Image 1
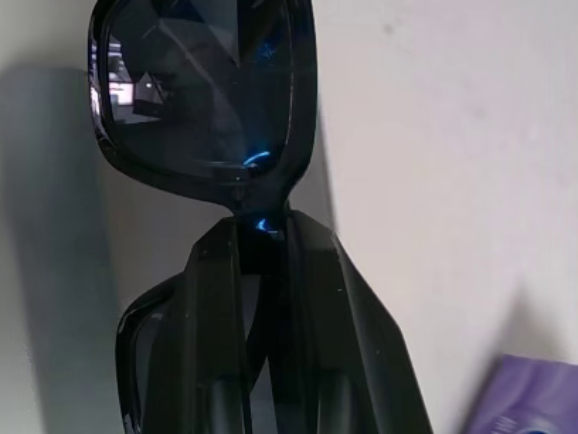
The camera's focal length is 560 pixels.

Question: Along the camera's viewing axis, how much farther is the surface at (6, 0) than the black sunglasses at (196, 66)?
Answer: That's about 21 mm.

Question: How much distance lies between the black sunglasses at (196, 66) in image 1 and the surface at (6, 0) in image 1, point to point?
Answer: Straight line: 67 mm.

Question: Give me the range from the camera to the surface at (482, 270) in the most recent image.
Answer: Looks like 300 mm.

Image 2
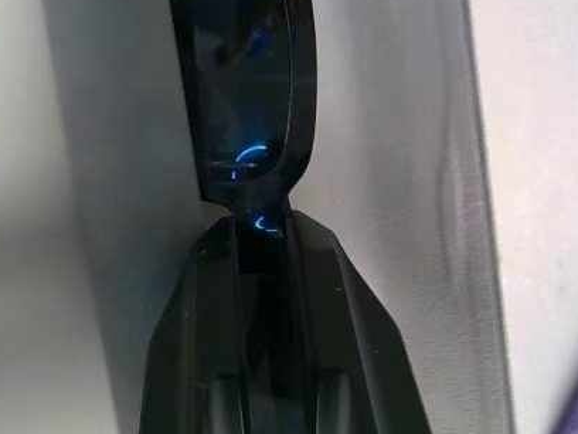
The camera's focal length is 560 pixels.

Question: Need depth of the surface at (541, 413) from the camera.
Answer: It's about 233 mm away.

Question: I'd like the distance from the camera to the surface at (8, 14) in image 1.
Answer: That's 148 mm.

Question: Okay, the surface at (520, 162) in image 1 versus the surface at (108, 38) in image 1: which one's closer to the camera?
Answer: It looks like the surface at (108, 38) in image 1 is nearer.

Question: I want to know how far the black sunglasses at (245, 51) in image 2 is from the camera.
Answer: That's 121 mm.

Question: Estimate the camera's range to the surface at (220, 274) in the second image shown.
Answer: The surface at (220, 274) in the second image shown sits about 107 mm away.

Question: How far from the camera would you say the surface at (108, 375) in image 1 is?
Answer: Somewhere near 164 mm.

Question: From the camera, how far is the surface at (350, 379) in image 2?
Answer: That's 84 mm.

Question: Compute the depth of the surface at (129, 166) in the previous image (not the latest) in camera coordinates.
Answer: Roughly 131 mm.

